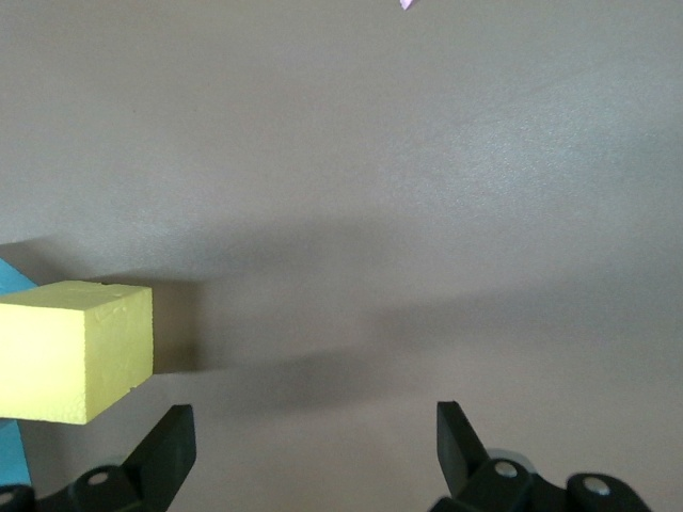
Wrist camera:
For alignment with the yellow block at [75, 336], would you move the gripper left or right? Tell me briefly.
Left, as far as I can tell.

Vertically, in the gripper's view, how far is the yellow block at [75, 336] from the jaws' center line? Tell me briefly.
Approximately 1.6 cm up.

